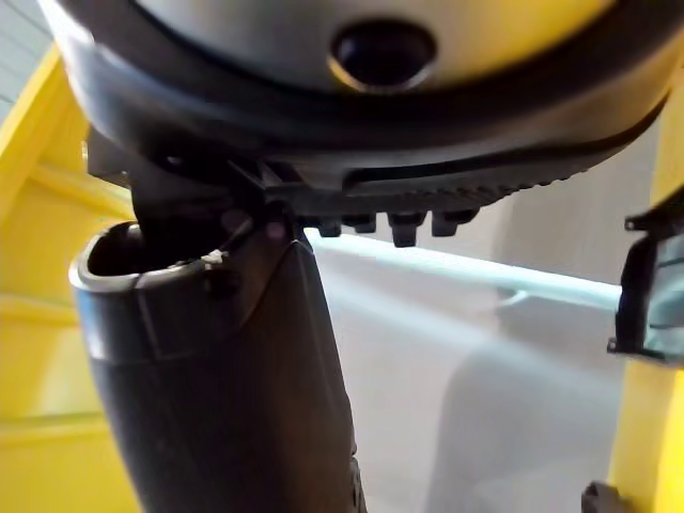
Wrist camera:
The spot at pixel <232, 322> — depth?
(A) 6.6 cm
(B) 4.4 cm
A
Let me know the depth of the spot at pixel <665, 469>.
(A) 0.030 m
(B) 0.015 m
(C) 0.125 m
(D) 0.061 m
C
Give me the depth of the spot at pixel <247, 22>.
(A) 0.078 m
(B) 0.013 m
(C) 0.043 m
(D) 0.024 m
C
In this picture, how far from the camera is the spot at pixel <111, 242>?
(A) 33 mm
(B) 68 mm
B
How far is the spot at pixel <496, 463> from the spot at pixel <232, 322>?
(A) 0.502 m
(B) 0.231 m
B
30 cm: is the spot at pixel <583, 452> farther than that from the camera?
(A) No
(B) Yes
A
